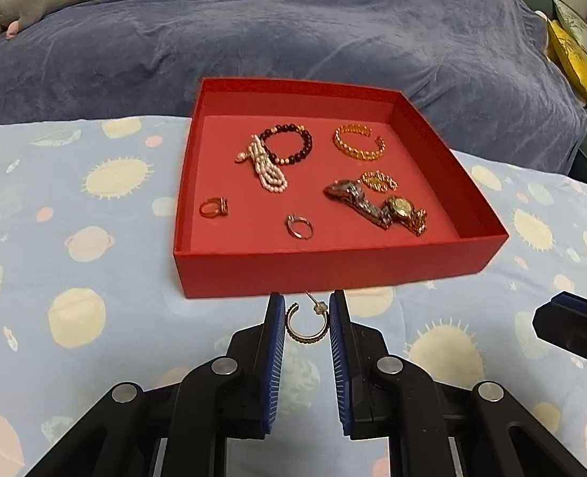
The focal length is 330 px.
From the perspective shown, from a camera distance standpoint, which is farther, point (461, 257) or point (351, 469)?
point (461, 257)

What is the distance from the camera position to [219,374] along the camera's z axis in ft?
0.256

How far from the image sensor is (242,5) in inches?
29.46

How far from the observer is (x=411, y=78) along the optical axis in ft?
2.332

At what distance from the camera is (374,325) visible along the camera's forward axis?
21.3cm

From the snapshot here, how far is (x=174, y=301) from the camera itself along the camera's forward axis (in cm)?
20.4

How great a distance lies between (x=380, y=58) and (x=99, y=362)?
2.609 ft

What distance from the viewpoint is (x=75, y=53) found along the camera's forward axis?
0.585m

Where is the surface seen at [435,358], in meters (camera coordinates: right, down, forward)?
(0.096, 0.083, 0.201)

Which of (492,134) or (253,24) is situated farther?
(492,134)

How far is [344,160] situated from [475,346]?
0.219 metres

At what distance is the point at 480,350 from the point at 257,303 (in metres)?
0.167

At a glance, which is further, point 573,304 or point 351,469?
point 351,469

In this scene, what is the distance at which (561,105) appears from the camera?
789 millimetres

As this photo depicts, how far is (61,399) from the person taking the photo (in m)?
0.144

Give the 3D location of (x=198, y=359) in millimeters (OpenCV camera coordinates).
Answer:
(-57, 72, 182)

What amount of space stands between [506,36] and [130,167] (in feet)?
4.471

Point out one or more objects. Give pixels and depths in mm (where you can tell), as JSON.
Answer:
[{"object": "gold hoop earring", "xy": [305, 338]}, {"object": "red box", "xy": [335, 272], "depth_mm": 207}, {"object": "blue cover", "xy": [282, 14], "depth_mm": 711}]
